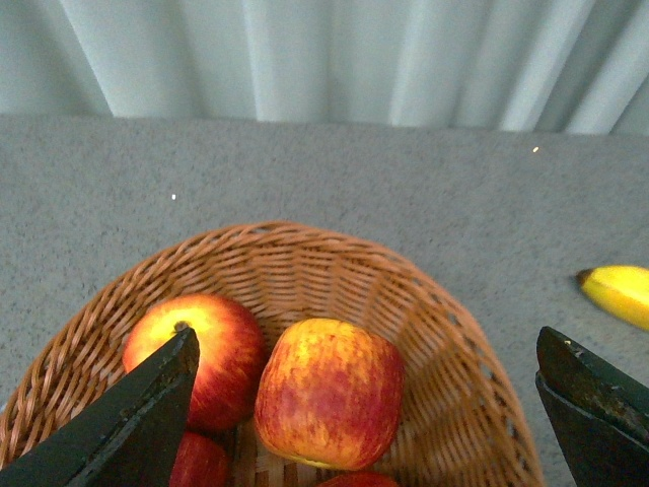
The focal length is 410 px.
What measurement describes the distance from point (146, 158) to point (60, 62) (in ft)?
0.529

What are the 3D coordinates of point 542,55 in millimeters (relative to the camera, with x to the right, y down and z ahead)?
(202, -180, 372)

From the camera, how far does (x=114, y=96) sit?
0.419 m

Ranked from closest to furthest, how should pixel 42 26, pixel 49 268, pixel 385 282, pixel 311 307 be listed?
pixel 385 282 → pixel 311 307 → pixel 49 268 → pixel 42 26

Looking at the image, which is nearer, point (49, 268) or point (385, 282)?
point (385, 282)

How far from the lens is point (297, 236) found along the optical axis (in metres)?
0.246

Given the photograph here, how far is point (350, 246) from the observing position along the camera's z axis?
24.1 cm

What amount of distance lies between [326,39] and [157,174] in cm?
20.5

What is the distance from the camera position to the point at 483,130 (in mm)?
435

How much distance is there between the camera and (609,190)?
379 millimetres

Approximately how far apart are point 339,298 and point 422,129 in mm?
255

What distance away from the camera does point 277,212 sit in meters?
0.350

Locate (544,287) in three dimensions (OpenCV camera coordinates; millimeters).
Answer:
(168, 29, 308)

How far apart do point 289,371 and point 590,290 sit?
23.6 centimetres

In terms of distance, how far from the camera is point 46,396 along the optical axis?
0.193m

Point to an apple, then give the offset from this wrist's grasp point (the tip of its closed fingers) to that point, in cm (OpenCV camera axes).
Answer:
(331, 390), offset (-0.6, 3.9, 7.3)

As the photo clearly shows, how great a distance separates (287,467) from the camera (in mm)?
222

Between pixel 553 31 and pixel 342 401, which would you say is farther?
pixel 553 31
